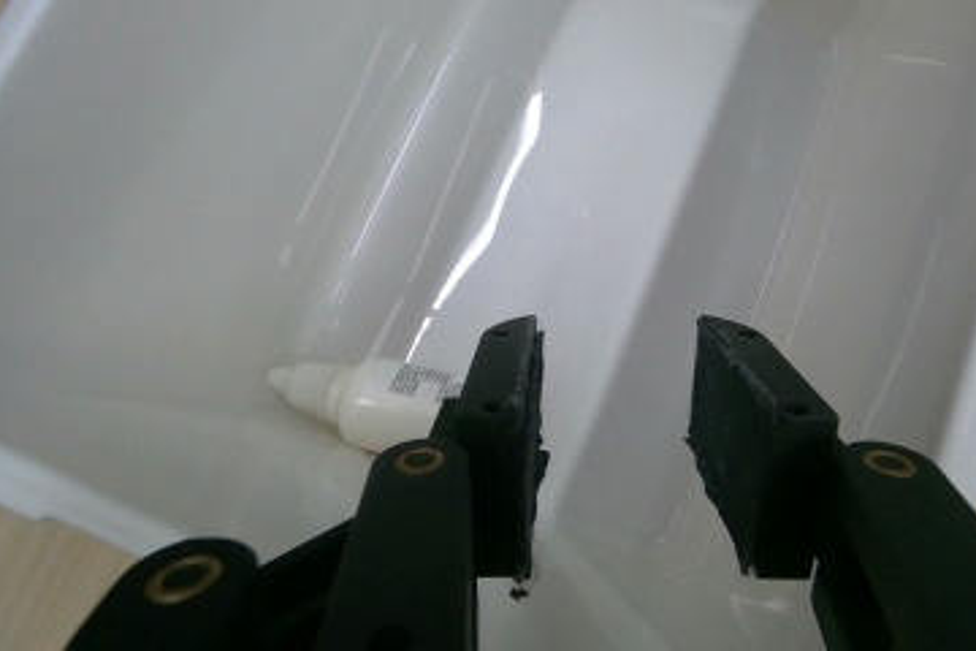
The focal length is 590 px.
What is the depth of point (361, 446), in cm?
21.2
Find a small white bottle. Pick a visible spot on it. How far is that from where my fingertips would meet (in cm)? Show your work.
Where the fingertips would meet: at (616, 364), depth ≈ 11.4 cm
Small white bottle: at (378, 400), depth ≈ 21.1 cm
Ahead = object depth − fingertip depth = 21.1 − 11.4 = 9.7 cm
Right of the fingertips ≈ -7.7 cm
Down from the fingertips ≈ 1.9 cm
Distance = √(ahead² + right² + down²) = √(9.7² + (-7.7)² + 1.9²) = 12.5 cm
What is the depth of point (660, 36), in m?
0.24
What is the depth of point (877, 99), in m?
0.23
